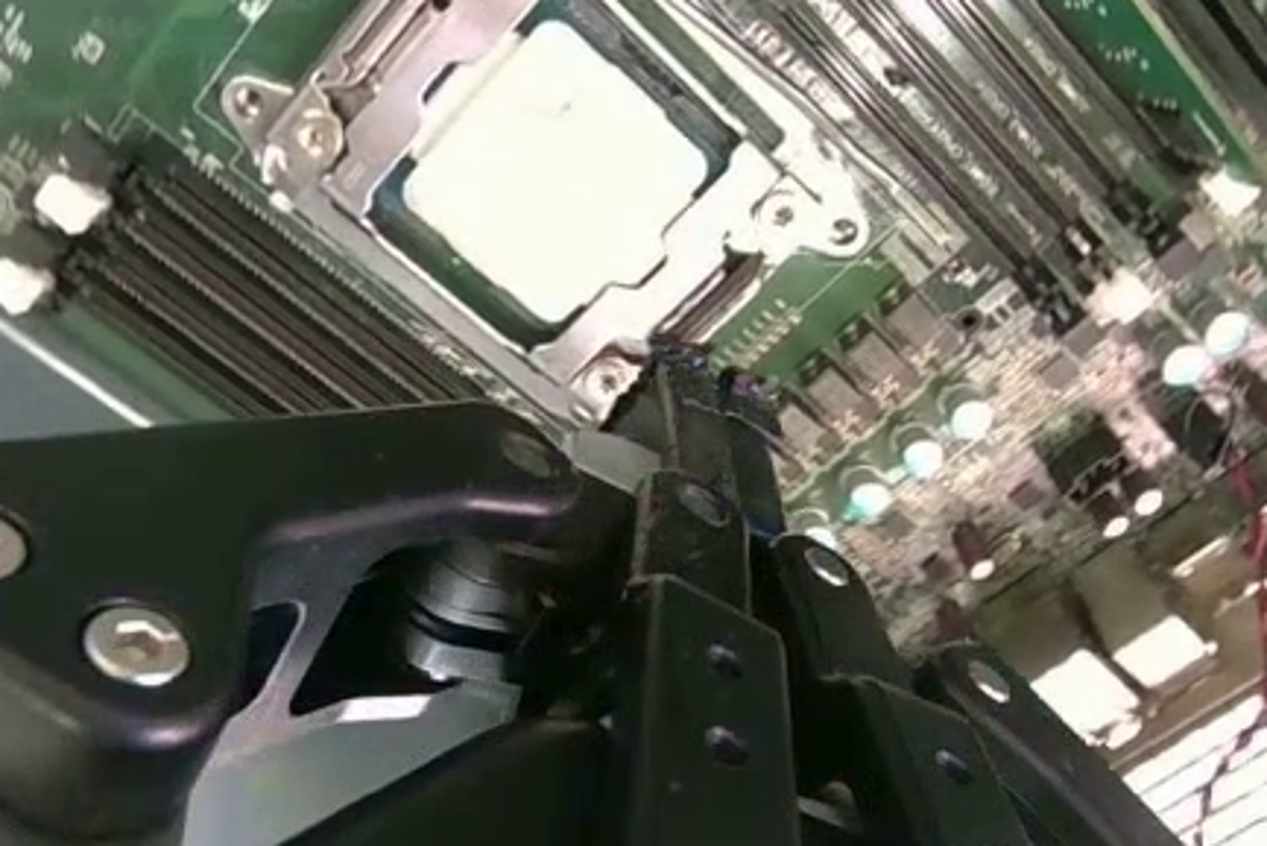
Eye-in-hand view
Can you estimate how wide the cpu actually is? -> 1.7 inches
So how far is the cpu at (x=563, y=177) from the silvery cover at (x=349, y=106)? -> 1.5 inches
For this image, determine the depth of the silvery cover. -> 7.8 inches
